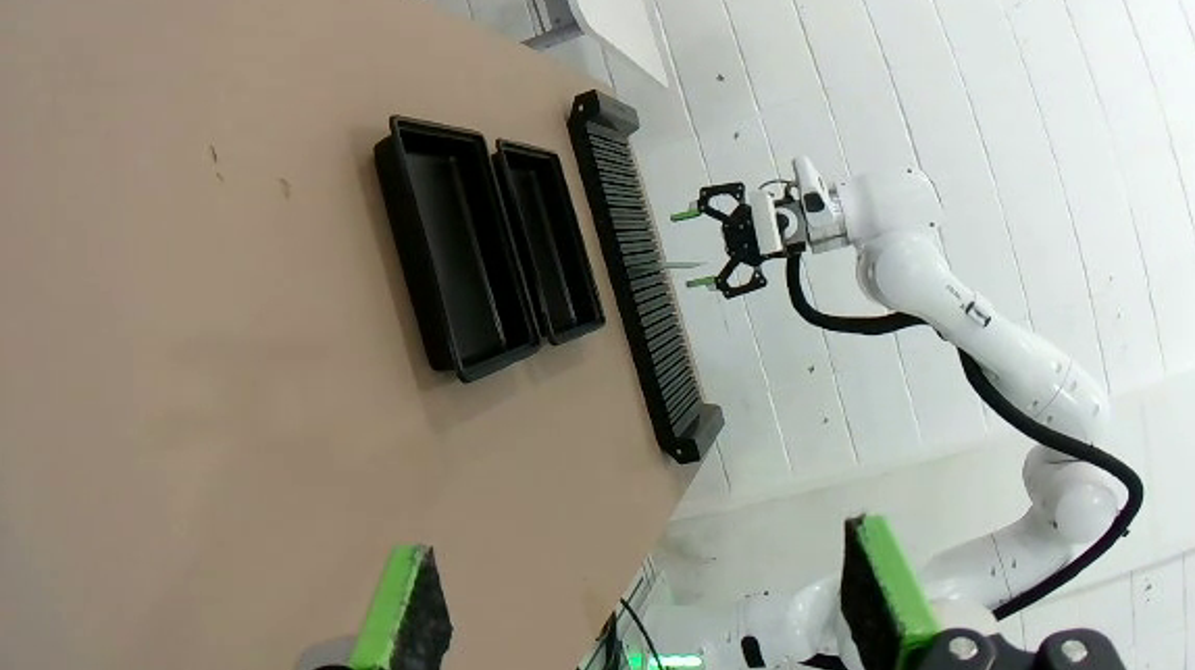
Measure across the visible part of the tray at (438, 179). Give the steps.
Actual size ~ 18.8 cm
Opposite edges: (421, 121), (490, 374)
Size in the image = sqrt((490 - 421)**2 + (374 - 121)**2) = 262 px
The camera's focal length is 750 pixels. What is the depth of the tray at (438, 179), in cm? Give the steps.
Distance from the camera = focal length * actual size / size in the image = 750 * 18.8 / 262 = 53.8 cm
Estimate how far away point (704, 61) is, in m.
2.075
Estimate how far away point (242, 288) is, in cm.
34.8
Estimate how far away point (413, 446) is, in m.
0.456
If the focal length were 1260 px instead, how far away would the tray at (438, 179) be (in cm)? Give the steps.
Distance from the camera = focal length * actual size / size in the image = 1260 * 18.8 / 262 = 90.4 cm
